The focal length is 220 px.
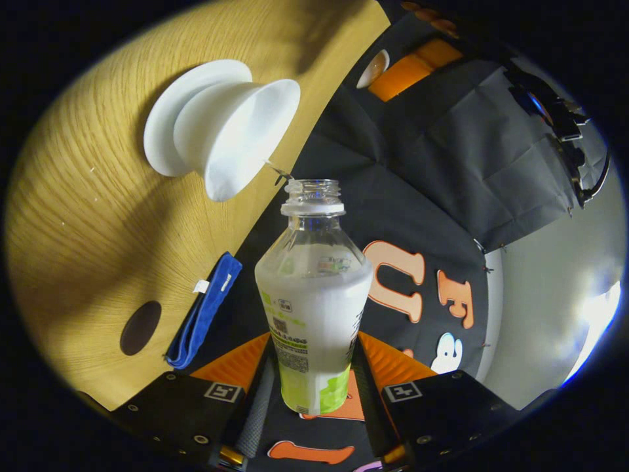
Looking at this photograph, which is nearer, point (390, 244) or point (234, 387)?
point (234, 387)

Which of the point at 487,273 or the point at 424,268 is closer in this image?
the point at 424,268

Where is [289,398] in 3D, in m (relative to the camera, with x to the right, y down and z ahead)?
(-0.020, 0.149, 0.121)

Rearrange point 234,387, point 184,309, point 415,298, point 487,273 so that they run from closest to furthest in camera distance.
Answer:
point 234,387 → point 184,309 → point 415,298 → point 487,273

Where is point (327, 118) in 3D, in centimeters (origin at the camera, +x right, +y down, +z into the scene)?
(4.7, -47.8, 65.3)

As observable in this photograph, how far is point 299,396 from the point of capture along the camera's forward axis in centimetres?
11.3

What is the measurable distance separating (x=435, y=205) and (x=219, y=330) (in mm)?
982

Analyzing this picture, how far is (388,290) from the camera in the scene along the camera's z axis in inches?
23.75

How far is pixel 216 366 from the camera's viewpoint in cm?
8.3

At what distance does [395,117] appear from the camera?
63.4cm

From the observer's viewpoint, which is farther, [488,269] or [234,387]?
[488,269]

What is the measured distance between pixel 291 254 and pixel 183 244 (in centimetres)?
19.3

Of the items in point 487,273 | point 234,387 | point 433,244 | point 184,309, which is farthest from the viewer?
point 487,273

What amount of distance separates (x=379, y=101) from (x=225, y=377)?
910 millimetres

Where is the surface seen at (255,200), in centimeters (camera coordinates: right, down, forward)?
(-13.6, -9.5, 47.1)

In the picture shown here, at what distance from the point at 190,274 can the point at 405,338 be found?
0.62 meters

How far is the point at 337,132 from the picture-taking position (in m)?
0.68

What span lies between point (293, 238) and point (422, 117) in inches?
34.34

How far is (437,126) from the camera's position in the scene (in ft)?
2.07

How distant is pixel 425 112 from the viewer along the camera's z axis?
0.62m

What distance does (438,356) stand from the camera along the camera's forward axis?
568 mm

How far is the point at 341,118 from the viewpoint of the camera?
0.65 m
